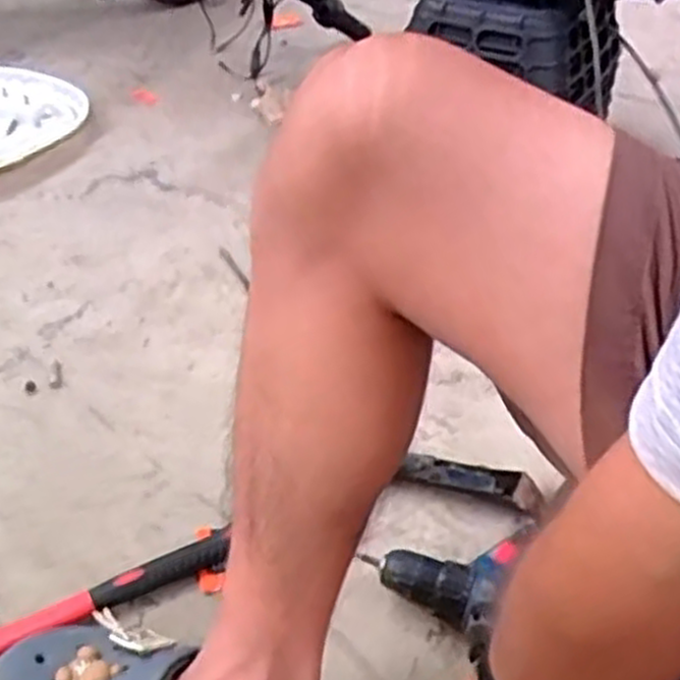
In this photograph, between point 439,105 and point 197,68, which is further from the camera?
point 197,68

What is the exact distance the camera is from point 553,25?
1.034m

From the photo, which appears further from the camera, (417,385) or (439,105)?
(417,385)

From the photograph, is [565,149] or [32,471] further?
[32,471]

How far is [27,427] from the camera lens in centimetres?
78.3

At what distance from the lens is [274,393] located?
420 millimetres

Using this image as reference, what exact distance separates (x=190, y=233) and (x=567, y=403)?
76.9 cm

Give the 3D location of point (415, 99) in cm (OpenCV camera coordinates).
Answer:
(3.1, -9.8, 35.1)

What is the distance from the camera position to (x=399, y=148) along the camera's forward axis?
35.4cm

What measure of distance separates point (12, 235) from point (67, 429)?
0.369 m

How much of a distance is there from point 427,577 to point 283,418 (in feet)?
0.881

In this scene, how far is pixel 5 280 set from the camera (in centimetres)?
96.5

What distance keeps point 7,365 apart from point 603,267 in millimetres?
670

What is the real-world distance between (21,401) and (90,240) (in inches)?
11.22

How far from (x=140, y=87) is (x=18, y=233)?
1.634ft

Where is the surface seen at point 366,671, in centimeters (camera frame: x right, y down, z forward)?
(2.1, 24.9, 59.7)

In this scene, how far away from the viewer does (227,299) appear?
980mm

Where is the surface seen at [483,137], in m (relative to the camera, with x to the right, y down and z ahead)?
(0.059, -0.083, 0.355)

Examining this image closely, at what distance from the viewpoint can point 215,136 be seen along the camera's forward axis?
4.136 feet

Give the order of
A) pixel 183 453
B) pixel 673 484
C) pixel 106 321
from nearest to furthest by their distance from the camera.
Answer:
pixel 673 484, pixel 183 453, pixel 106 321

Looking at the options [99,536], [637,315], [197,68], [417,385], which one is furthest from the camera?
[197,68]

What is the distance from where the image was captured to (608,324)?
1.130 ft

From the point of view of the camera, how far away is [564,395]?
14.09 inches
